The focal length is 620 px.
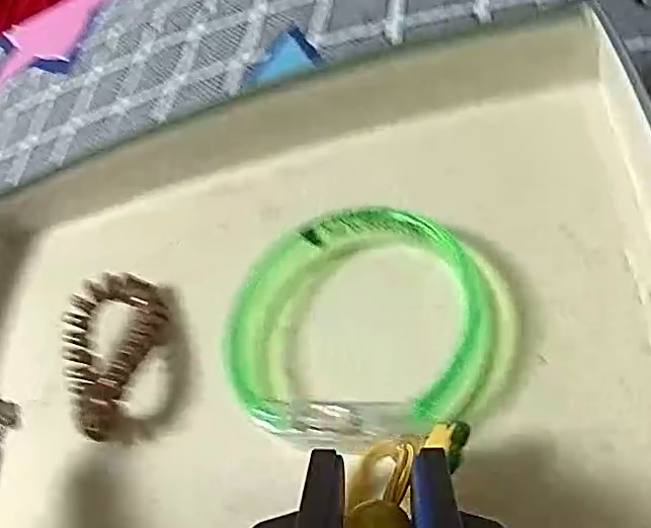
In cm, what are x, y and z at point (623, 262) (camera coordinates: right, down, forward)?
(8.4, -0.2, 16.2)

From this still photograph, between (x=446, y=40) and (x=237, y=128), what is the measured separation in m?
0.08

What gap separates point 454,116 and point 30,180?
0.19m

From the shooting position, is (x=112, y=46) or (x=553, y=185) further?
(x=112, y=46)

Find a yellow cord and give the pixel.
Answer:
[378, 519]

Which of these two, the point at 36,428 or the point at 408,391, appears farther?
the point at 36,428

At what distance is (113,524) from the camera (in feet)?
0.60

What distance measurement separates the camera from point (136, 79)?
1.089 ft

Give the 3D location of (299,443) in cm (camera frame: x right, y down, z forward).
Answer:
(-0.8, 5.1, 17.1)

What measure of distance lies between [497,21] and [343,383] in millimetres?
127

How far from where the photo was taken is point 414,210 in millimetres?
200

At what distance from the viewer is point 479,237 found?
0.18 metres

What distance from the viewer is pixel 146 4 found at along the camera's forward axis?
0.39 metres

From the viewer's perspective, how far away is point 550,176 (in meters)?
0.19

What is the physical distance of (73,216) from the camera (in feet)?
0.89

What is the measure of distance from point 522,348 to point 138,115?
23.4 centimetres

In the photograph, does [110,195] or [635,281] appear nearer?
[635,281]

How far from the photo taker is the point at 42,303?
25.7 cm
